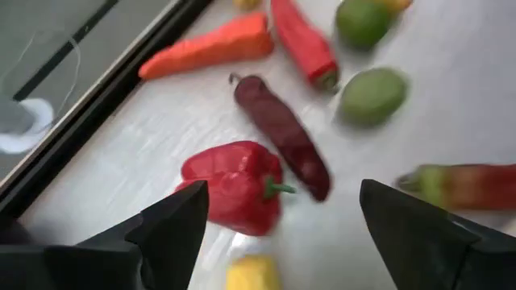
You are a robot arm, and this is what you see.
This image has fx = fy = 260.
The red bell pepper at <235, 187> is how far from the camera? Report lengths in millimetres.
Somewhere near 180 mm.

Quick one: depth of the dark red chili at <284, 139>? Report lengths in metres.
It's about 0.214 m away.

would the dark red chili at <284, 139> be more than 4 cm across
no

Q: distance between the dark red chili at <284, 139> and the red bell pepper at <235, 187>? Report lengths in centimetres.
Approximately 6.1 cm.

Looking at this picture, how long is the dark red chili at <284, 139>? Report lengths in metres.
My estimate is 0.129 m.

